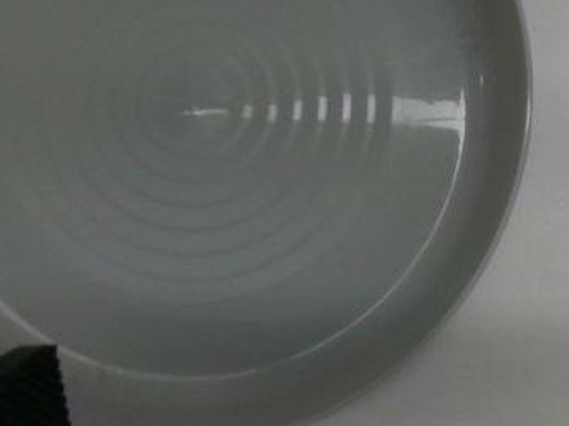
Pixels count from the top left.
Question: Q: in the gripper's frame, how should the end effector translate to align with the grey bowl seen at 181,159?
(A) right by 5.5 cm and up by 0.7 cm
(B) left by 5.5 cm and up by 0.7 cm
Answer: B

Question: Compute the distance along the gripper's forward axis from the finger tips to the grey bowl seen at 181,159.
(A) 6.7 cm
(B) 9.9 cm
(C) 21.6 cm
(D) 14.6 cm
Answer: B

